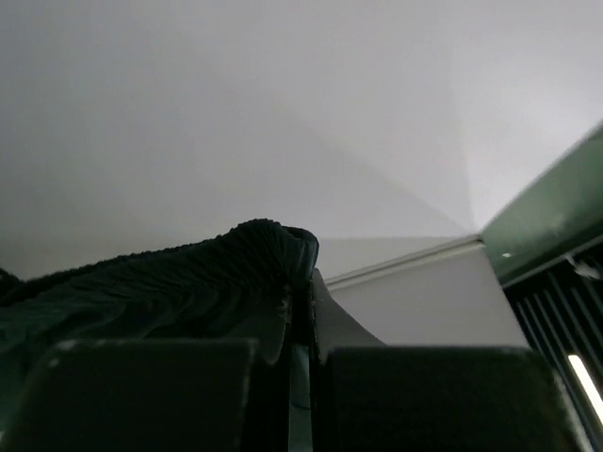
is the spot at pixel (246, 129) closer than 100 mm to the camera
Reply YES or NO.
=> NO
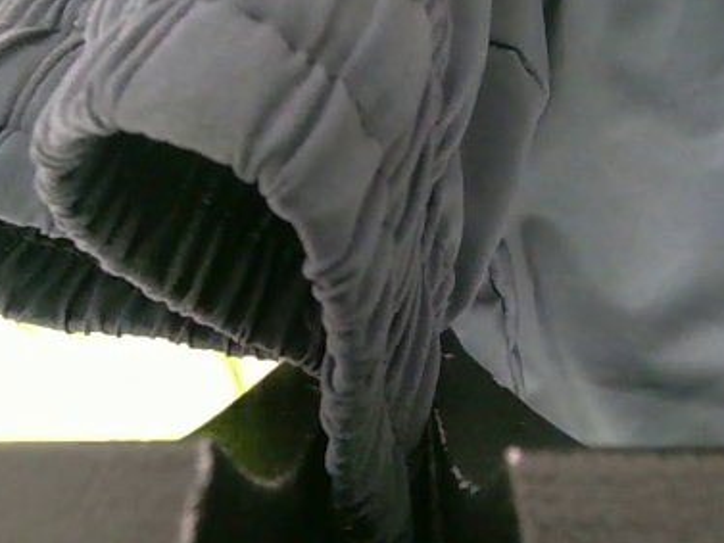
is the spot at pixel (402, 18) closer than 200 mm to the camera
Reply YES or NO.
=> YES
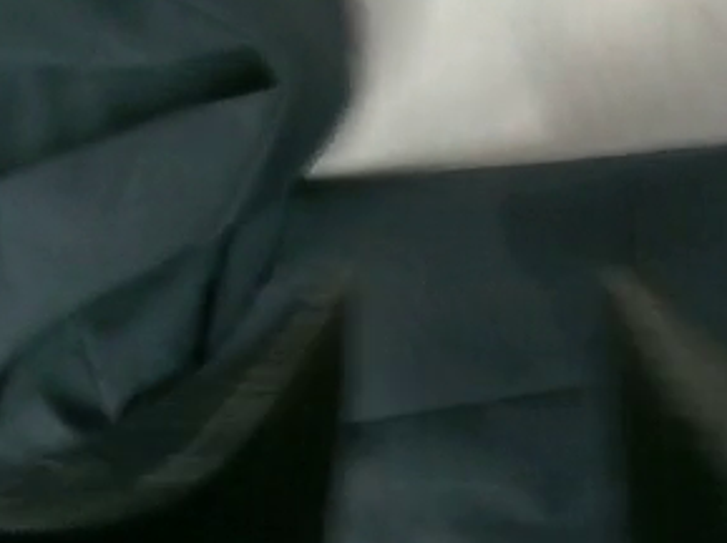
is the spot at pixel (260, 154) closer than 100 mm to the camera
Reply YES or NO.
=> NO
